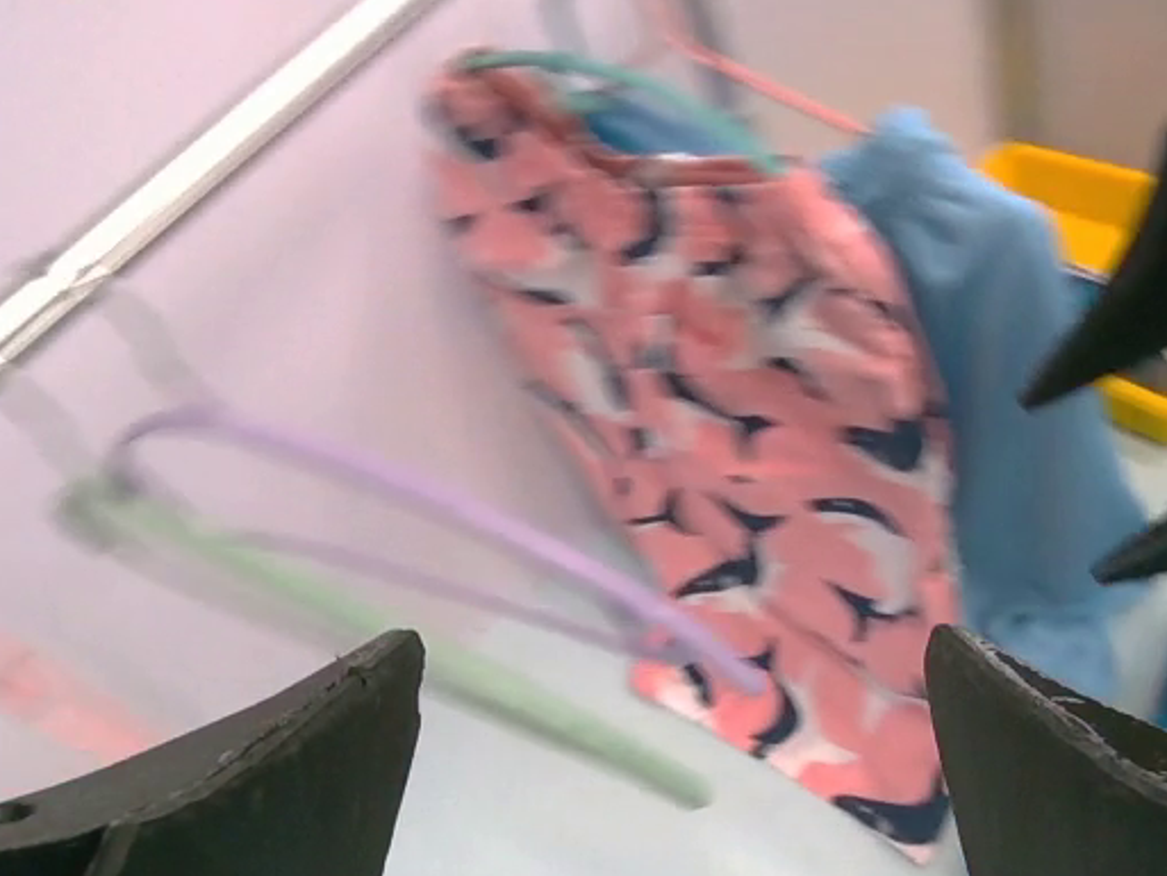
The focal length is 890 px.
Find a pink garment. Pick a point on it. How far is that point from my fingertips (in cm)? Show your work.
Where the fingertips would meet: at (671, 645), depth: about 14.9 cm
Pink garment: at (713, 328), depth: about 49.3 cm
Forward = object depth - fingertip depth = 49.3 - 14.9 = 34.4 cm
Right of the fingertips: about 1.9 cm
Down from the fingertips: about -13.4 cm
Total distance = sqrt(forward^2 + right^2 + down^2) = sqrt(34.4^2 + 1.9^2 + (-13.4)^2) = 37.0 cm
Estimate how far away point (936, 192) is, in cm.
42.9
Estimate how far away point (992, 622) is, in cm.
66.3
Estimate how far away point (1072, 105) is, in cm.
93.0
